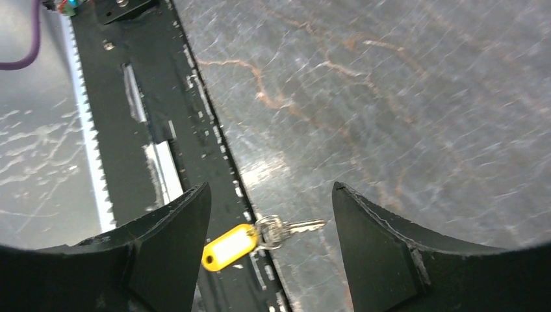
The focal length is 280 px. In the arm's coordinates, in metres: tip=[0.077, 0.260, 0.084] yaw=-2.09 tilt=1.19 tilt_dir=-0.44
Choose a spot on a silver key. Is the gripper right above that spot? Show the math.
Silver key: at (274, 230)
Spot straight below the gripper: (290, 206)
Error right in the image ≈ -0.012 m
Error up in the image ≈ -0.019 m
Image right, in the arm's axes = (cos(yaw), sin(yaw)) = (cos(-2.09), sin(-2.09)) = (-0.496, -0.868)
Image up, in the arm's axes = (-sin(yaw), cos(yaw)) = (0.868, -0.496)
Move = error right × image right + error up × image up = -0.012 × (-0.496, -0.868) + (-0.019) × (0.868, -0.496) = (-0.011, 0.020) m
Goal = tip + move = (0.077, 0.260) + (-0.011, 0.020) = (0.066, 0.280) m
Length of the move = √((-0.011)² + 0.020²) = 0.023 m
Lined up (within 0.02 m)? 0.023 ≥ 0.02, so no
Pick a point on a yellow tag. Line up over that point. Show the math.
Yellow tag: at (236, 243)
Spot straight below the gripper: (290, 206)
Error right in the image ≈ -0.042 m
Error up in the image ≈ -0.029 m
Image right, in the arm's axes = (cos(yaw), sin(yaw)) = (cos(-2.09), sin(-2.09)) = (-0.496, -0.868)
Image up, in the arm's axes = (-sin(yaw), cos(yaw)) = (0.868, -0.496)
Move = error right × image right + error up × image up = -0.042 × (-0.496, -0.868) + (-0.029) × (0.868, -0.496) = (-0.004, 0.051) m
Goal = tip + move = (0.077, 0.260) + (-0.004, 0.051) = (0.073, 0.311) m
Length of the move = √((-0.004)² + 0.051²) = 0.051 m
Lined up already (within 0.02 m)? 0.051 ≥ 0.02, so no
